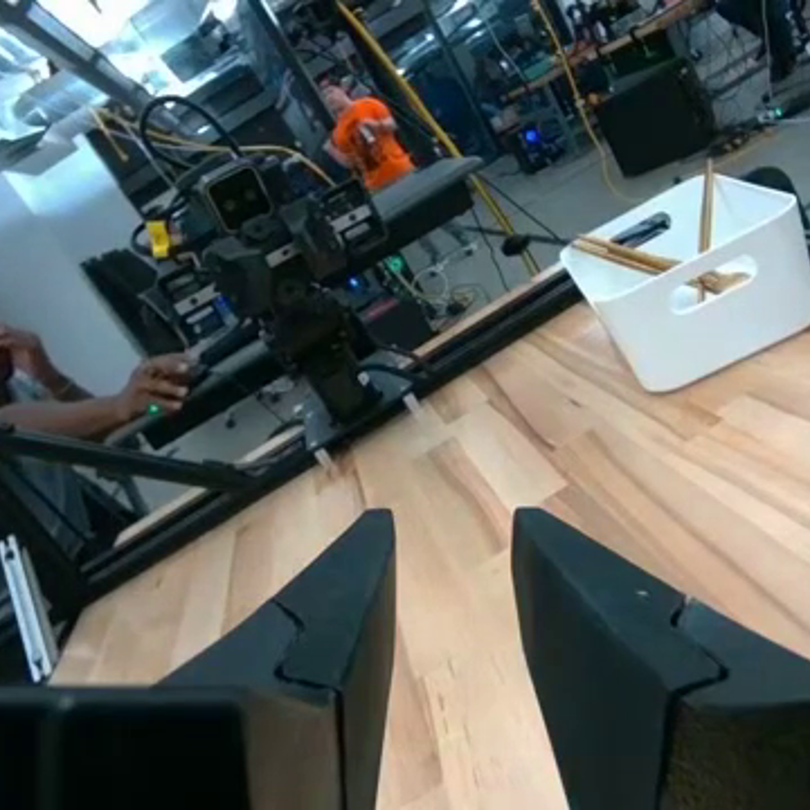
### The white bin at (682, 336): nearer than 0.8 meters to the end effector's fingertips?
Yes

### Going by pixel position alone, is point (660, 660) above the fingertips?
No

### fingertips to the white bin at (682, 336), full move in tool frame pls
Right: 0.177 meters, then down: 0.067 meters, then forward: 0.368 meters

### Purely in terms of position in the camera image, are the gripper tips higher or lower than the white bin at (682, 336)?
Lower

